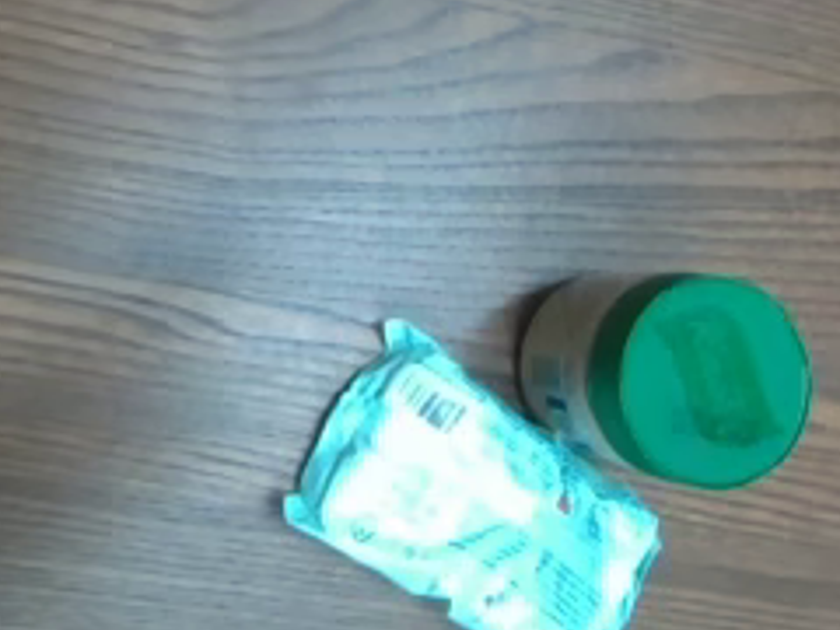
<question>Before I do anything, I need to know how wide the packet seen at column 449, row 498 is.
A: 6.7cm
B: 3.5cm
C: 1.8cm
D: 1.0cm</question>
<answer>A</answer>
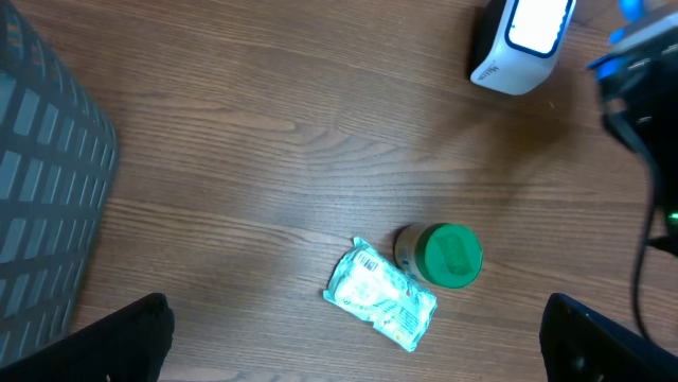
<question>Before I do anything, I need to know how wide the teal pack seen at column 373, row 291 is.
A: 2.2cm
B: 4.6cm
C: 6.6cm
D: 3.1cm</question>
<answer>C</answer>
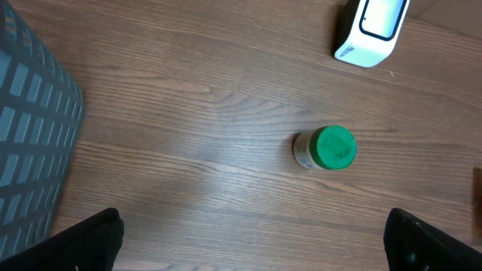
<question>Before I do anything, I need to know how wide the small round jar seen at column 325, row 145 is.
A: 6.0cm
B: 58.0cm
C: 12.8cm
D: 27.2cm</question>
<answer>A</answer>
